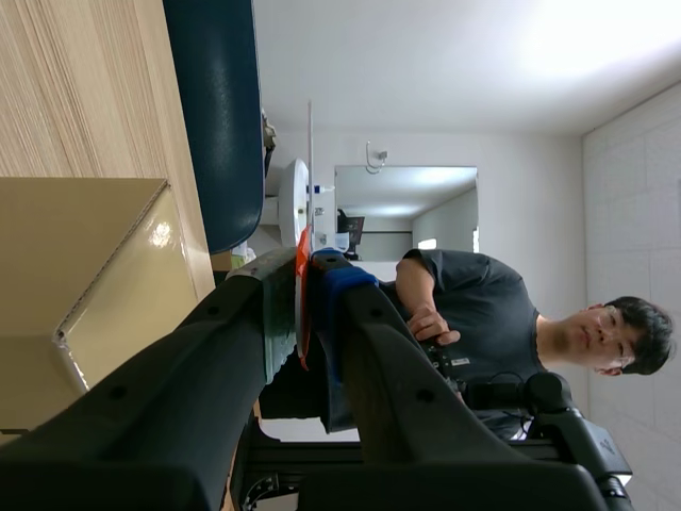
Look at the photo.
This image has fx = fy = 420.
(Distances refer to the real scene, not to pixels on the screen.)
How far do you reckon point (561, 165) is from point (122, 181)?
114.8 inches

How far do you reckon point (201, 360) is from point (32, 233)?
4.7 inches

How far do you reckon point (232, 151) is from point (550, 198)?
100.1 inches

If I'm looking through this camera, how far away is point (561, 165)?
104.2 inches

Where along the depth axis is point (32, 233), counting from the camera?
5.9 inches

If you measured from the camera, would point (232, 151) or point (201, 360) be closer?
Point (201, 360)

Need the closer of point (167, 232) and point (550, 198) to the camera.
Point (167, 232)

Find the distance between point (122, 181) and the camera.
7.1 inches

